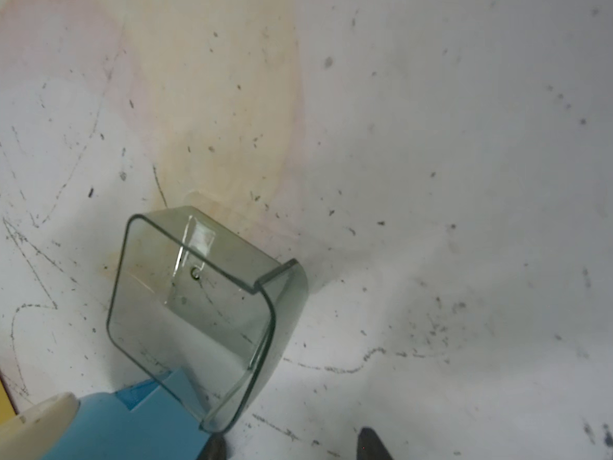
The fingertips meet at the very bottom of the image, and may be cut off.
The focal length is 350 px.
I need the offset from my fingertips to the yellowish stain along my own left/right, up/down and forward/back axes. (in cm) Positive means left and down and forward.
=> [2.9, -10.4, 7.1]
